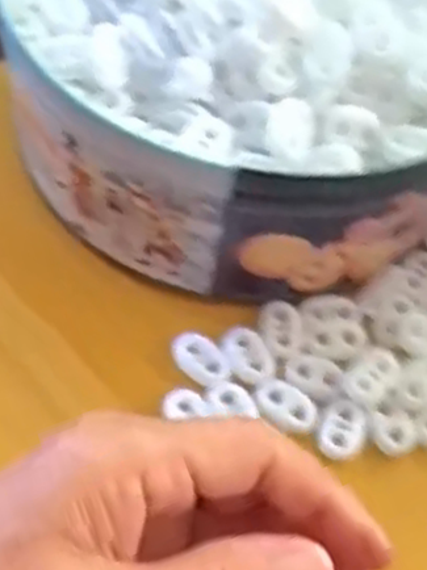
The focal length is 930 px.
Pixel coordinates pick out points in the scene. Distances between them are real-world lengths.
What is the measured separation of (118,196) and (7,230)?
0.064 metres

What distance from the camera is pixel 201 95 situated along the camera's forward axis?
0.307 m

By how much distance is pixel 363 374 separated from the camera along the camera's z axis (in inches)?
12.86

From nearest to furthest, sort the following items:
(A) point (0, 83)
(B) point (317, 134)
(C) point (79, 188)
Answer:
1. (B) point (317, 134)
2. (C) point (79, 188)
3. (A) point (0, 83)

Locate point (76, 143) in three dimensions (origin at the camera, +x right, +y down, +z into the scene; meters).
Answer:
(-0.046, -0.047, 0.312)

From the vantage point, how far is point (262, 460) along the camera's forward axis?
23.8cm

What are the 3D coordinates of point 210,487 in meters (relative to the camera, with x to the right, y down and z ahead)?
(-0.001, 0.052, 0.238)

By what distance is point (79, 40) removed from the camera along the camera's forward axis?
312 millimetres

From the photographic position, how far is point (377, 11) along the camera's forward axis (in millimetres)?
311

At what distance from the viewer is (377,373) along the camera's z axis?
12.91 inches

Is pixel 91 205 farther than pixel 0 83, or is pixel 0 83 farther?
pixel 0 83

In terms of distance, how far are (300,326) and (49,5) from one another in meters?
0.146

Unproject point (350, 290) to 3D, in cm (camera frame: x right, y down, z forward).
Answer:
(5.2, 0.2, 35.3)

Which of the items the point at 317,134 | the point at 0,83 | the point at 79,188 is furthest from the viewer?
the point at 0,83

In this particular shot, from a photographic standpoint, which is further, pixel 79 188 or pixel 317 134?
pixel 79 188

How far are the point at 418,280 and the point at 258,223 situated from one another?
3.18 inches

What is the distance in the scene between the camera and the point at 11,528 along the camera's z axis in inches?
8.68

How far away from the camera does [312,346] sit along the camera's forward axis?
339mm

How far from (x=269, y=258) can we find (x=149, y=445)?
11.3 centimetres

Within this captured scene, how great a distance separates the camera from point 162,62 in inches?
12.35
